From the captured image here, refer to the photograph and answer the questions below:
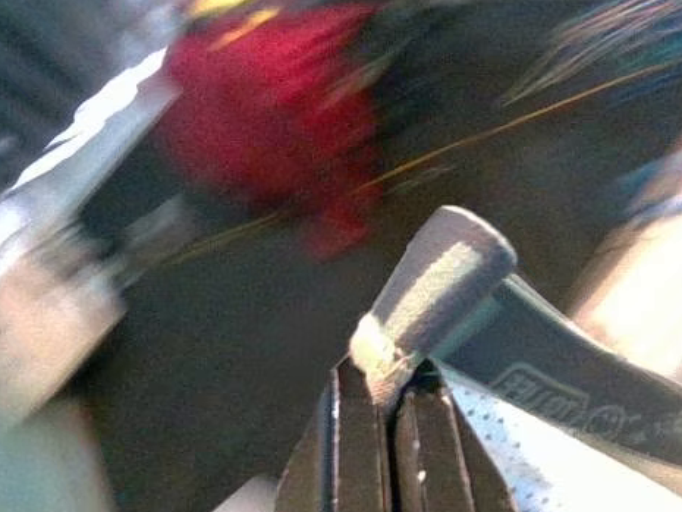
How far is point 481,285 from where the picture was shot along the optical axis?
0.088 meters

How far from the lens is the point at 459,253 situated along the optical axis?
8.9 centimetres

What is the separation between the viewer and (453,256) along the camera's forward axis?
0.089 m

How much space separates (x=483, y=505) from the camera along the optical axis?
0.070m

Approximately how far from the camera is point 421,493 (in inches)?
2.79

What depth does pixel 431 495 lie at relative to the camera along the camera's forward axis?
0.232ft

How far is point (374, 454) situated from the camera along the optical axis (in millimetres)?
77

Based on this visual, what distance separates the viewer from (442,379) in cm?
8.7

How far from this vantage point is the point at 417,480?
2.87 inches

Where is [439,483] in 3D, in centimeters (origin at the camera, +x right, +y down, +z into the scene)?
(1.2, 2.8, 7.2)

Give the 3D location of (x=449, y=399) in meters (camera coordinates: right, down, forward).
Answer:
(0.016, 0.021, 0.084)
